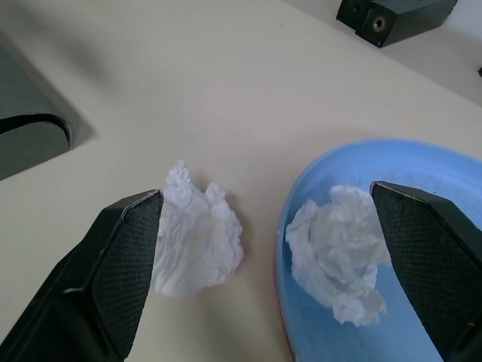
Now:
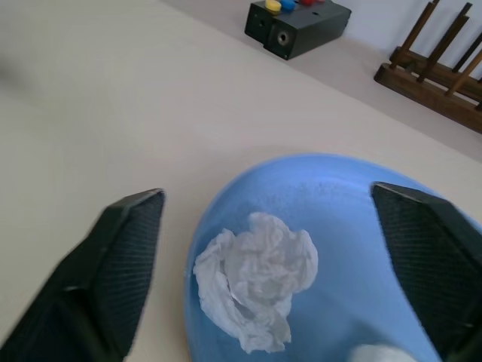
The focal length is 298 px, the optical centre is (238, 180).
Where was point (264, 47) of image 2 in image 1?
[356, 33]
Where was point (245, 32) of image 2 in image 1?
[337, 18]
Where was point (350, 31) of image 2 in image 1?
[452, 21]
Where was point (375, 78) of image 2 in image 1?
[479, 73]
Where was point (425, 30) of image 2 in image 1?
out of view
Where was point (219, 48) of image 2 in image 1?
[309, 32]
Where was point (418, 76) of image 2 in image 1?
out of view
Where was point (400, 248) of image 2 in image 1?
on the gripper
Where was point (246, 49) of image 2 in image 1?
[337, 34]
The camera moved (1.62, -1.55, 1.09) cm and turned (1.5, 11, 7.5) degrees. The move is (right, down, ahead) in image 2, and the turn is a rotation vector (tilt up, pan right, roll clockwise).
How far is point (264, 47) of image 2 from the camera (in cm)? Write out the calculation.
Same point in image 1: (356, 33)
Lens distortion: small
Corrected for the turn = (356, 33) rotated by (-1.5, -11, -7.5) degrees = (275, 40)
Parallax in x = 275 - 264 = 11 px
Pixels from centre = 275 - 238 = 37 px
Depth = (focal length * move right - pixels from centre * move ahead) / parallax = (298 * 1.62 - 37 * 1.09) / 11 = (482.76 - 40.33) / 11 = 442.43 / 11 = 40.2 cm
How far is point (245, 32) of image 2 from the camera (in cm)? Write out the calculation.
Same point in image 1: (337, 18)
Lens distortion: small
Corrected for the turn = (337, 18) rotated by (-1.5, -11, -7.5) degrees = (256, 26)
Parallax in x = 256 - 245 = 11 px
Pixels from centre = 256 - 238 = 18 px
Depth = (focal length * move right - pixels from centre * move ahead) / parallax = (298 * 1.62 - 18 * 1.09) / 11 = (482.76 - 19.62) / 11 = 463.14 / 11 = 42.1 cm
